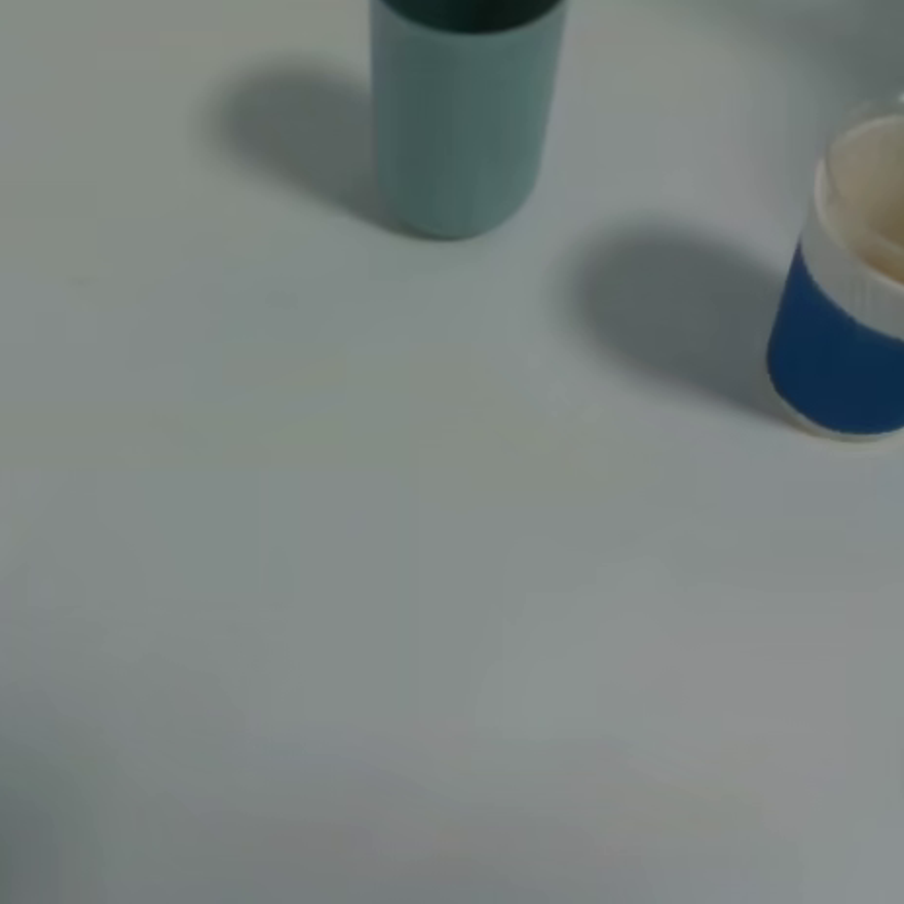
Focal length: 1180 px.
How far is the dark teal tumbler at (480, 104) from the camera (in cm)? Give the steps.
Physical span ≈ 6.1 cm
Endpoints: (373, 104), (550, 104)
Span in the image = 550 − 373 = 177 px
Depth = focal length × physical span / span in the image = 1180 × 6.1 / 177 = 40.7 cm
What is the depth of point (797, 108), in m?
0.472
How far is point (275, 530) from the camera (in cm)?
38.1
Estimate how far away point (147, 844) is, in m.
0.328
